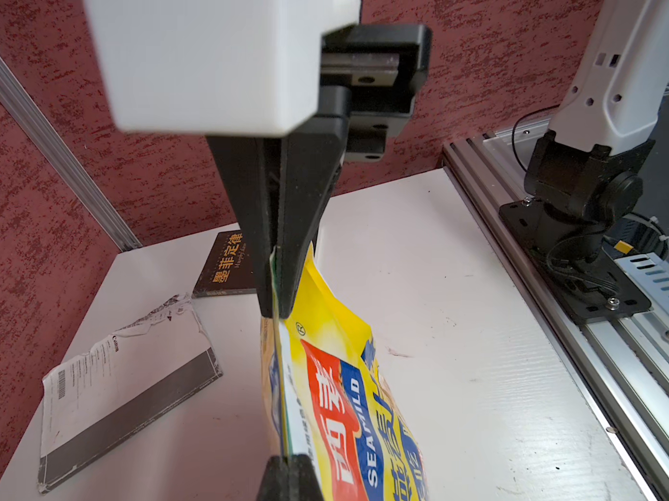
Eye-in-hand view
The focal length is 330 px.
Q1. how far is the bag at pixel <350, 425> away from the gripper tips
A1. 8 cm

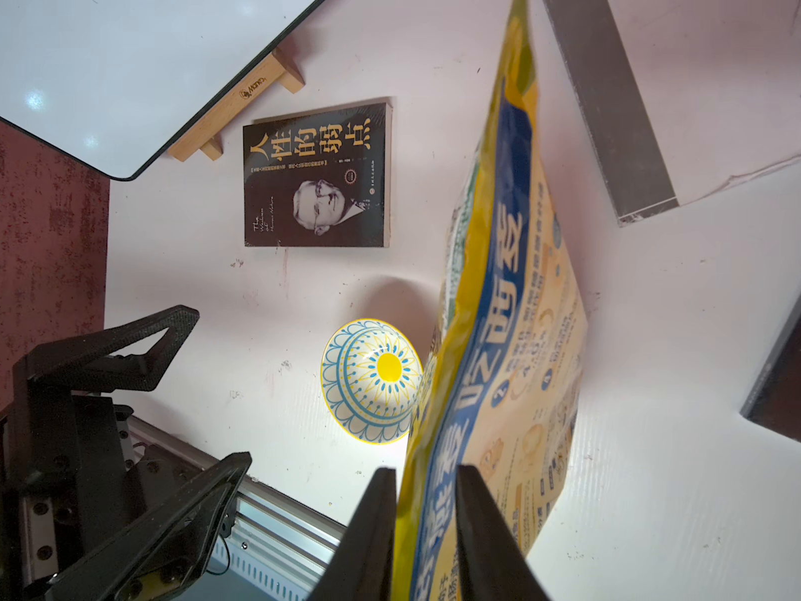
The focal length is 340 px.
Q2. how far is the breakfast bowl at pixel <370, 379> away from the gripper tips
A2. 31 cm

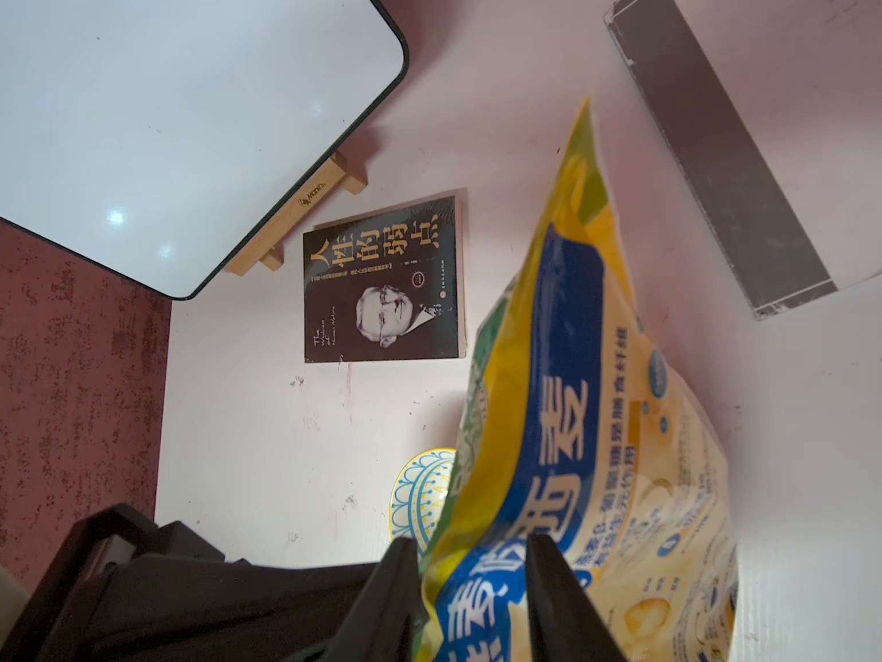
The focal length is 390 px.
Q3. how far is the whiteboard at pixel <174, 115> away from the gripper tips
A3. 44 cm

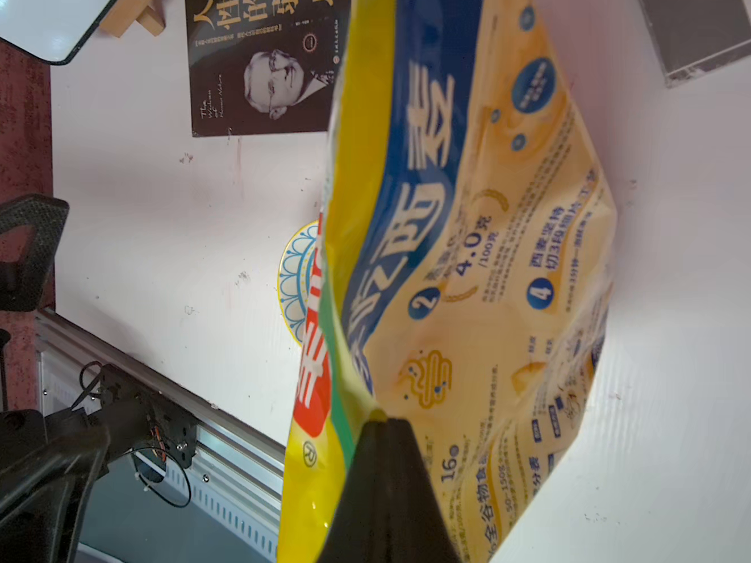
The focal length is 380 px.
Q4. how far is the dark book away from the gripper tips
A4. 36 cm

